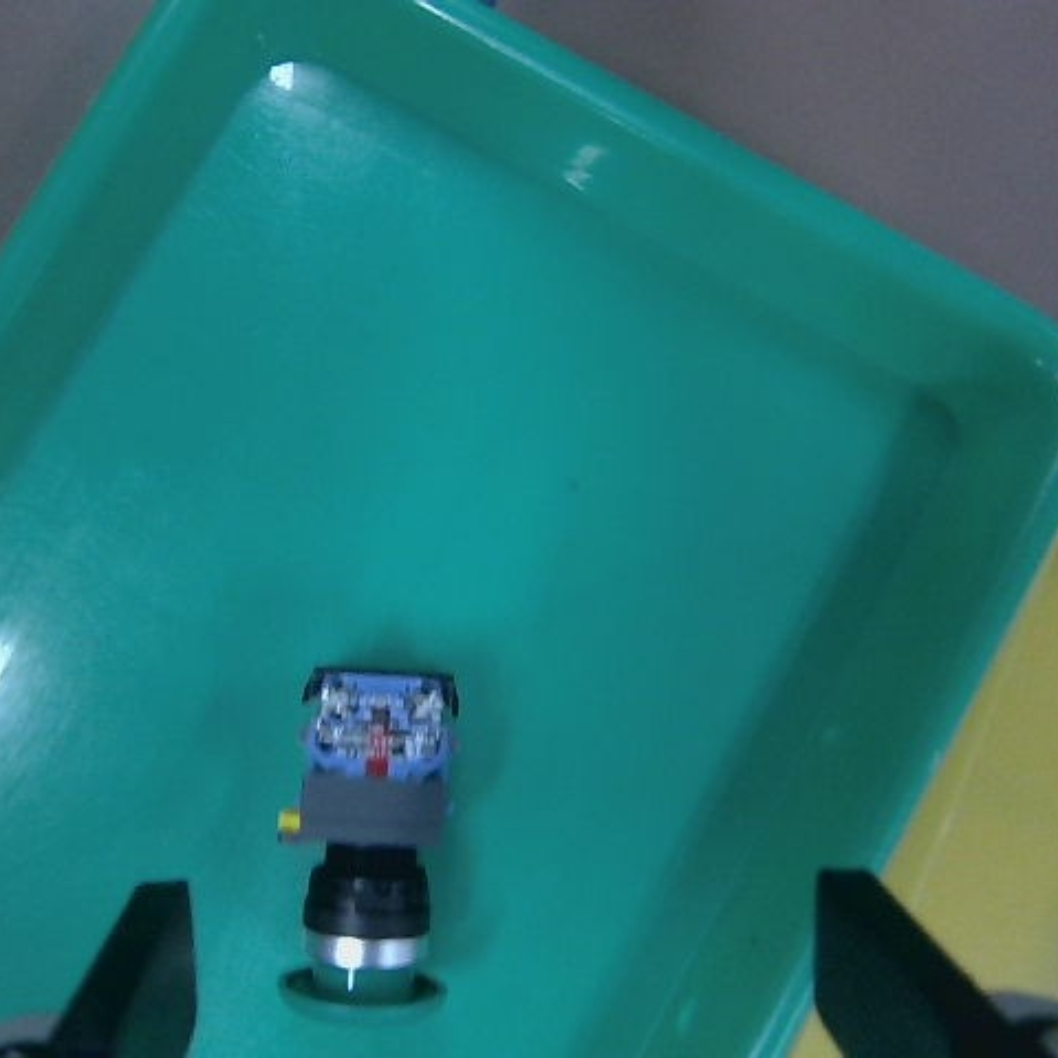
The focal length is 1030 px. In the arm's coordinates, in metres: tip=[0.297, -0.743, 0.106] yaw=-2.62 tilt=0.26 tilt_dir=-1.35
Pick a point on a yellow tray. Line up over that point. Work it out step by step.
Yellow tray: at (1006, 869)
Spot straight below the gripper: (451, 830)
Error right in the image ≈ 0.149 m
Error up in the image ≈ -0.018 m
Image right, in the arm's axes = (cos(yaw), sin(yaw)) = (cos(-2.62), sin(-2.62)) = (-0.867, -0.498)
Image up, in the arm's axes = (-sin(yaw), cos(yaw)) = (0.498, -0.867)
Move = error right × image right + error up × image up = 0.149 × (-0.867, -0.498) + (-0.018) × (0.498, -0.867) = (-0.138, -0.059) m
New position = tip + move = (0.297, -0.743) + (-0.138, -0.059) = (0.159, -0.802) m
Distance to move = √((-0.138)² + (-0.059)²) = 0.150 m
Lined up already (within 0.02 m)? 0.150 ≥ 0.02, so no
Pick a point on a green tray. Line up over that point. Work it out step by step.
Green tray: at (389, 342)
Spot straight below the gripper: (451, 830)
Error right in the image ≈ -0.011 m
Error up in the image ≈ 0.121 m
Image right, in the arm's axes = (cos(yaw), sin(yaw)) = (cos(-2.62), sin(-2.62)) = (-0.867, -0.498)
Image up, in the arm's axes = (-sin(yaw), cos(yaw)) = (0.498, -0.867)
Move = error right × image right + error up × image up = -0.011 × (-0.867, -0.498) + 0.121 × (0.498, -0.867) = (0.070, -0.099) m
New position = tip + move = (0.297, -0.743) + (0.070, -0.099) = (0.367, -0.842) m
Distance to move = √(0.070² + (-0.099)²) = 0.121 m
Lined up already (within 0.02 m)? 0.121 ≥ 0.02, so no
